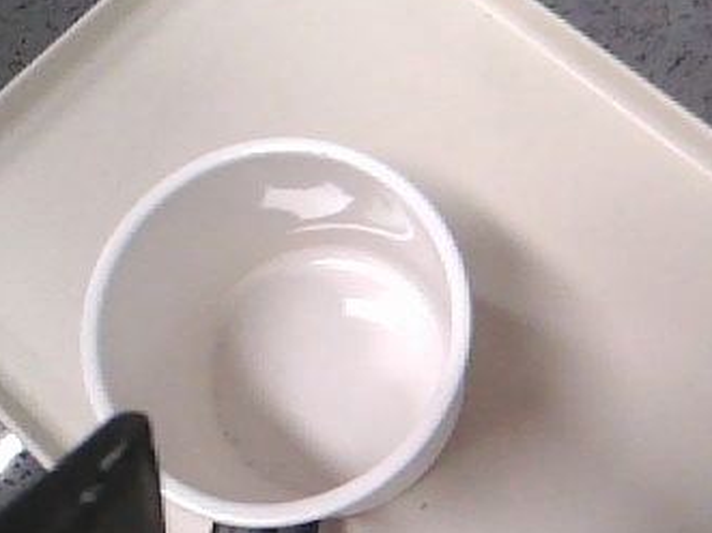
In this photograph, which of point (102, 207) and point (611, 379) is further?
point (102, 207)

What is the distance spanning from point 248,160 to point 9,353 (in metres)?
0.13

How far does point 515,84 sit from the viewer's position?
0.36 meters

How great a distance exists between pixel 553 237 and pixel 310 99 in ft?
0.32

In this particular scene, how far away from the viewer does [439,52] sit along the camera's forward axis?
0.37 meters

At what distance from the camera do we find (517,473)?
1.076 feet

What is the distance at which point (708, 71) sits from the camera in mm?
359

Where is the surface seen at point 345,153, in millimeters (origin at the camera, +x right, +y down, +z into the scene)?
(-3, -30, 278)

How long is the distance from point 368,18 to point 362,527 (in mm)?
175

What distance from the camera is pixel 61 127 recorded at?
383mm

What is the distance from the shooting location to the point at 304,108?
37.2cm

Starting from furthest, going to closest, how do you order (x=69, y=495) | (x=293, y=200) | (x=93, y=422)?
(x=93, y=422), (x=293, y=200), (x=69, y=495)

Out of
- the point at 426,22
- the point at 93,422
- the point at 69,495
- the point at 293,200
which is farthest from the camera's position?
the point at 426,22

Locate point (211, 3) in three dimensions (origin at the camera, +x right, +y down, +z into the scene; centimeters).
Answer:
(-5.3, -9.7, 38.9)

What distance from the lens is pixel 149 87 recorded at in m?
0.38

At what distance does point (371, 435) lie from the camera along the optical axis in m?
0.34

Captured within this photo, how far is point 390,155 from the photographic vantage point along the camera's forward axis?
1.192 feet

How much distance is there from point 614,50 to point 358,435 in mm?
160

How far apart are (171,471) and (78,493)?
0.644 feet

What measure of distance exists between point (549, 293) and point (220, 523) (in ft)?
0.43

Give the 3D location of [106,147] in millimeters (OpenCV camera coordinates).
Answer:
(-87, -42, 379)

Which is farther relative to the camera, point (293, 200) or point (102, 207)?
point (102, 207)

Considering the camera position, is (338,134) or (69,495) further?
(338,134)
